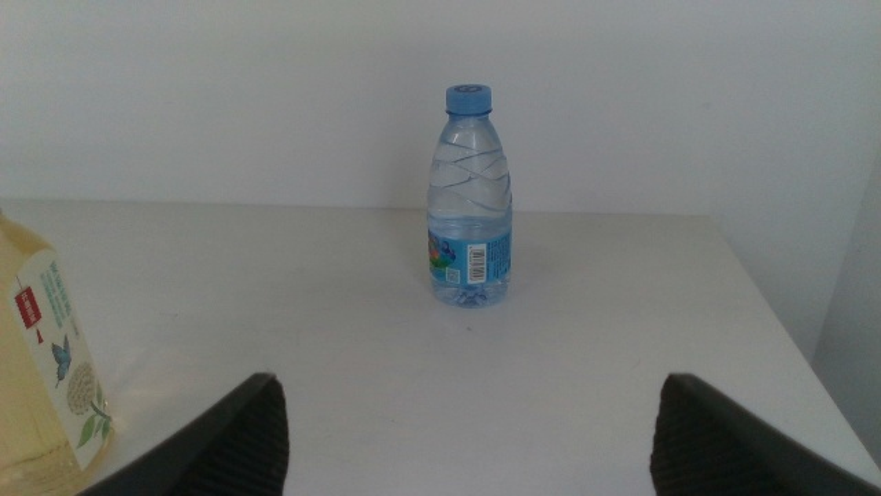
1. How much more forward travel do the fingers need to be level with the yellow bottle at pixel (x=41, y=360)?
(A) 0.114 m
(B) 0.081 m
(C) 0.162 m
C
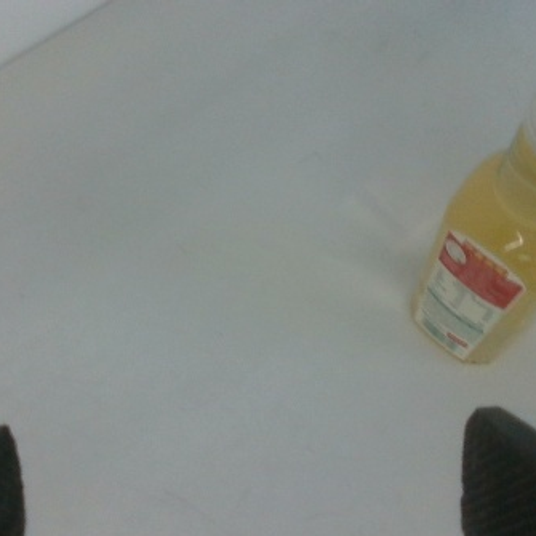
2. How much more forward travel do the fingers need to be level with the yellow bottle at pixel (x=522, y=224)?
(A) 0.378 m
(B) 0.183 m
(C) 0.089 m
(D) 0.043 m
B
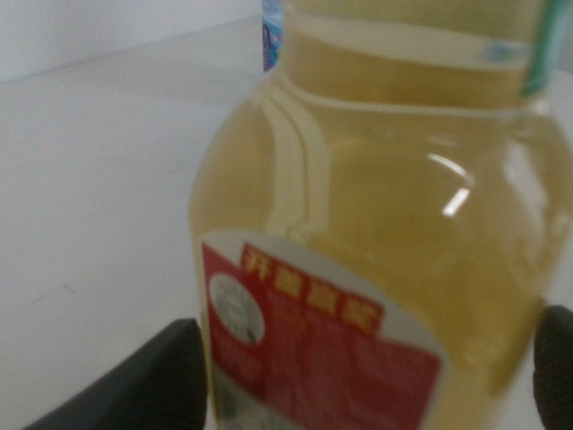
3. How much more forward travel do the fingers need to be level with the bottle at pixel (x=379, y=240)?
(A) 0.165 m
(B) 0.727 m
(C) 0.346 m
A
